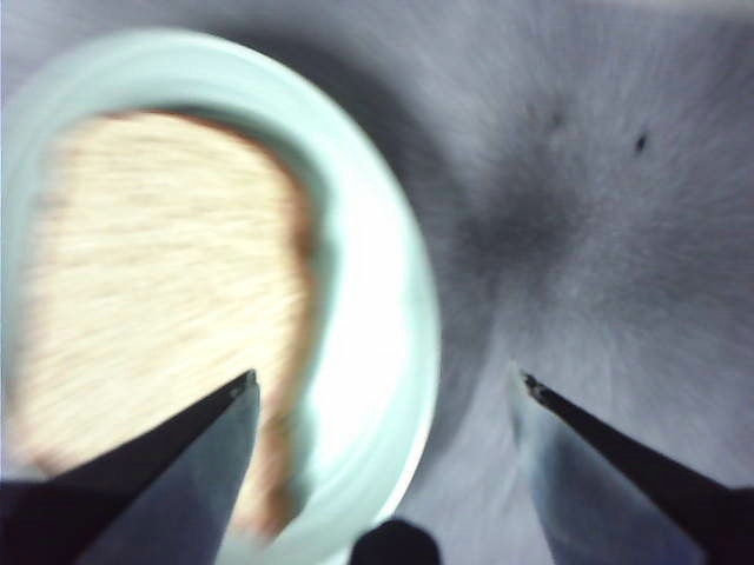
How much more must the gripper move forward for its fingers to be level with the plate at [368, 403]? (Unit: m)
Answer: roughly 0.042 m
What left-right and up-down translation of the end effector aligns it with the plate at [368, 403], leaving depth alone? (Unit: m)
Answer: left by 0.006 m and down by 0.034 m
